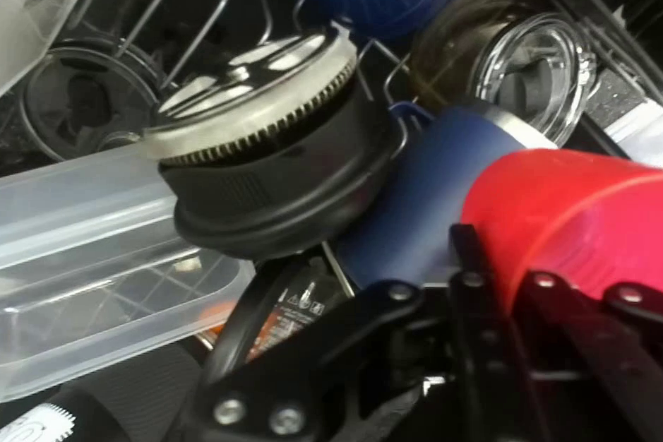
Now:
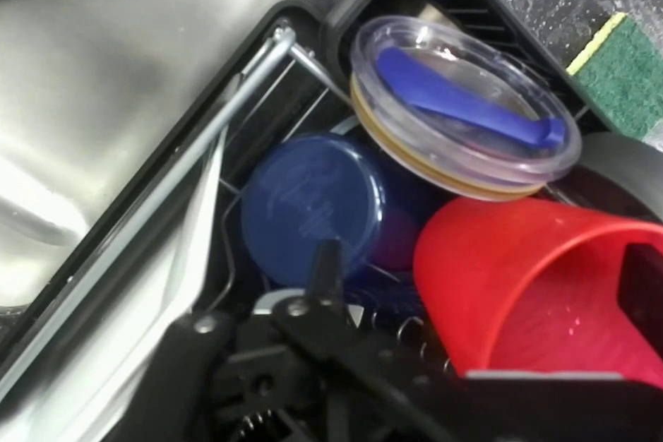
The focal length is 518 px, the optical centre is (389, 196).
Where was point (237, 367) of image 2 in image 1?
on the gripper
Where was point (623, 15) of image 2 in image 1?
out of view
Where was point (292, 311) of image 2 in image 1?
on the gripper
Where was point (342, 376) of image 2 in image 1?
on the gripper
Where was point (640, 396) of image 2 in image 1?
on the gripper
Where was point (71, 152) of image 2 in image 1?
out of view
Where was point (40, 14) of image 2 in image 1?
out of view
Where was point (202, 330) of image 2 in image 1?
on the gripper
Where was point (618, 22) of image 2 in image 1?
out of view
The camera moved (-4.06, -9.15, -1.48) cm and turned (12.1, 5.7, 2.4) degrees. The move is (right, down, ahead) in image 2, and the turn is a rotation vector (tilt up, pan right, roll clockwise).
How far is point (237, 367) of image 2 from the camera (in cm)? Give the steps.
Match in image 1: it moves with the camera, so can't triangulate
Depth ≈ 10.8 cm
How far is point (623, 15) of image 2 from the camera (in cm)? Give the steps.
Match in image 1: out of view, so can't triangulate
Depth ≈ 35.3 cm
